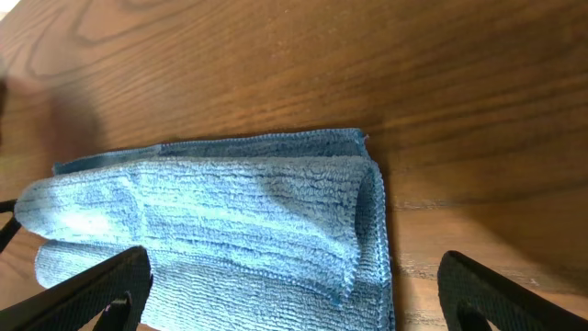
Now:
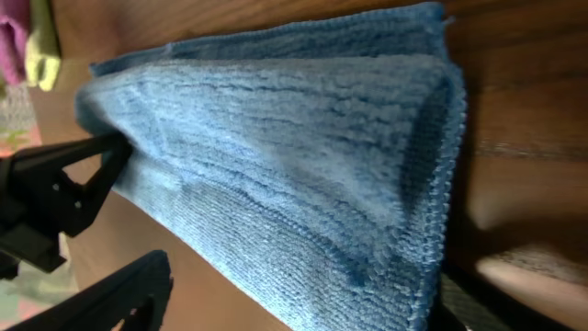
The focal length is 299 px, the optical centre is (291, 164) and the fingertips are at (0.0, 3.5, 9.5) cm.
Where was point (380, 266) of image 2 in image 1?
[351, 286]
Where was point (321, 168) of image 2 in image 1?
[302, 226]
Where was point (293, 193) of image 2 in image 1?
[277, 251]
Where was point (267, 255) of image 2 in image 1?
[256, 308]
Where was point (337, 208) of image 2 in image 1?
[314, 254]
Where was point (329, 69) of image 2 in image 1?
[305, 163]
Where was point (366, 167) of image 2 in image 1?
[335, 218]
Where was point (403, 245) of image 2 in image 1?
[367, 273]
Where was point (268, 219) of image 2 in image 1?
[254, 279]
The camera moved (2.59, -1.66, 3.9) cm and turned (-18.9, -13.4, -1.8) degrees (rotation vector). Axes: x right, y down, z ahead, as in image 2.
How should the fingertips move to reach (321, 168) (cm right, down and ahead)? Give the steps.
Match in image 1: (302, 226)
Lens distortion: small
With the camera's turn undone = (302, 226) rotated by (18.9, 13.4, 1.8) degrees = (373, 128)
Shift in x = 373 − 321 = 52 px
Pixels from centre = 373 − 291 = 82 px
Depth = (focal length × move right − pixels from centre × move ahead) / shift = (299 × 2.59 − 82 × 3.9) / 52 = (774.41 − 319.8) / 52 = 454.61 / 52 = 8.7 cm
Right of the camera = (x − centre x) × depth / focal length = (321 − 291) × 8.7 / 299 = 0.9 cm
Down from the camera = (y − centre y) × depth / focal length = (168 − 164) × 8.7 / 299 = 0.1 cm
From the fingertips = (right, down, depth) − fingertips = (0.9, 0.1, 8.7) − (0.0, 3.5, 9.5) = (0.9, -3.4, -0.8) cm
Would the fingertips close on that exact spot? no
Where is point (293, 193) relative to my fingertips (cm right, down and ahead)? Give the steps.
Match in image 1: (277, 251)
Lens distortion: small
With the camera's turn undone = (277, 251) rotated by (18.9, 13.4, 1.8) degrees = (346, 151)
Shift in x = 346 − 293 = 53 px
Pixels from centre = 346 − 291 = 55 px
Depth = (focal length × move right − pixels from centre × move ahead) / shift = (299 × 2.59 − 55 × 3.9) / 53 = (774.41 − 214.5) / 53 = 559.91 / 53 = 10.6 cm
Right of the camera = (x − centre x) × depth / focal length = (293 − 291) × 10.6 / 299 = 0.1 cm
Down from the camera = (y − centre y) × depth / focal length = (193 − 164) × 10.6 / 299 = 1.0 cm
From the fingertips = (right, down, depth) − fingertips = (0.1, 1.0, 10.6) − (0.0, 3.5, 9.5) = (0.1, -2.5, 1.1) cm
Would the fingertips close on that exact spot? no
